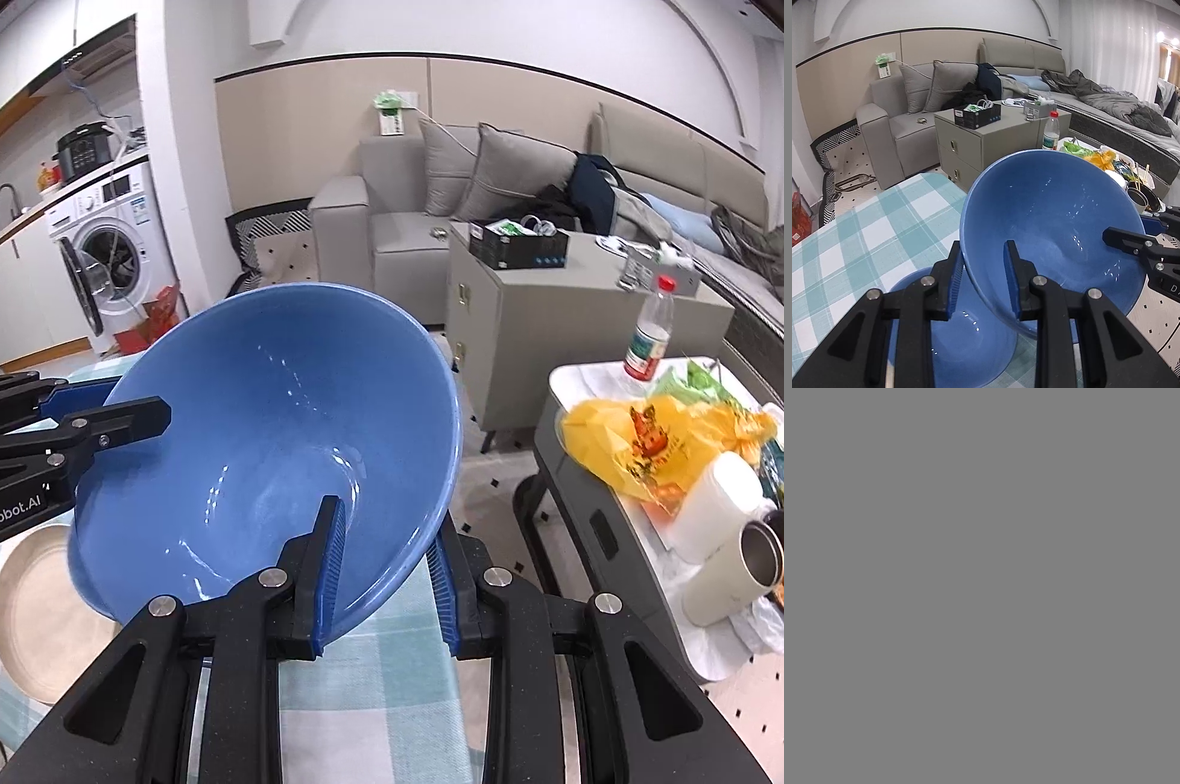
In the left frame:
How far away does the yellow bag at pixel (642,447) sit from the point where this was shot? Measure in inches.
18.5
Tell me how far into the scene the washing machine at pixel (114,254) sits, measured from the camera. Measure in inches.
46.2
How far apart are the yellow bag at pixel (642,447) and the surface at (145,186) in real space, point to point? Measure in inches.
67.4
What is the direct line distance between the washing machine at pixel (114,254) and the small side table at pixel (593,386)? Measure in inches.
68.9
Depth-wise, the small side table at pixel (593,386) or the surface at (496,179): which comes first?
small side table at pixel (593,386)
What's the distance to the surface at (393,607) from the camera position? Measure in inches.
10.4
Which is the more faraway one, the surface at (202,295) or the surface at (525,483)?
surface at (202,295)
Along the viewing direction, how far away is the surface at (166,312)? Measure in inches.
49.7
